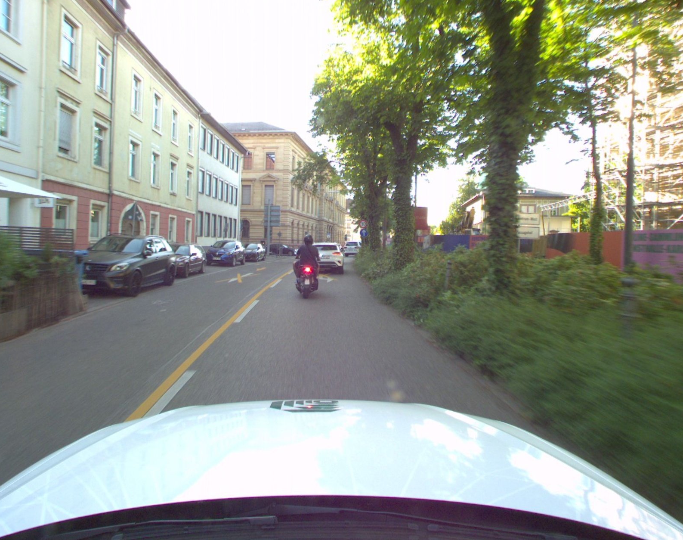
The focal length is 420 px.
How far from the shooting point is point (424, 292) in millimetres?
8176

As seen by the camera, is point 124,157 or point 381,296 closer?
point 381,296

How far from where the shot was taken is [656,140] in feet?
86.7

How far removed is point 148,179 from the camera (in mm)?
22212

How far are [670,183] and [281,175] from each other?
136ft

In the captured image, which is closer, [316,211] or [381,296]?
[381,296]

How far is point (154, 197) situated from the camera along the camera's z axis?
2318cm

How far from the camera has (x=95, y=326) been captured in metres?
7.27

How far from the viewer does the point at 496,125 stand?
636cm

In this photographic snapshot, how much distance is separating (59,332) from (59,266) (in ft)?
5.20

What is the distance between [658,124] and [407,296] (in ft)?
75.3

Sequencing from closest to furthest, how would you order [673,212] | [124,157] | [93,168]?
1. [93,168]
2. [124,157]
3. [673,212]

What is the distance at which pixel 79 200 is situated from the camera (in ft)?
52.2

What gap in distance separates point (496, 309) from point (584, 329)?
1.13 metres

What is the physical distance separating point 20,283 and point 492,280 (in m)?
7.51

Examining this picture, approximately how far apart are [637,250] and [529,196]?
65575 mm

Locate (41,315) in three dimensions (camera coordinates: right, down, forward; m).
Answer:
(-5.57, 0.83, 7.22)

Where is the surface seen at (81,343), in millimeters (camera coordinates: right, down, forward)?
(-3987, 1102, 6039)

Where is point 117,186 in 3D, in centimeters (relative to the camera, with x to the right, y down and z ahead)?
(-1081, -396, 1867)

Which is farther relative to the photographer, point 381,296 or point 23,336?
point 381,296

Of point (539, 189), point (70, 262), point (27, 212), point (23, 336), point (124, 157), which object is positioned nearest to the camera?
point (23, 336)

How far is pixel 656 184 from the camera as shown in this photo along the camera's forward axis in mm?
27526

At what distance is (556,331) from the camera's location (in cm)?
457
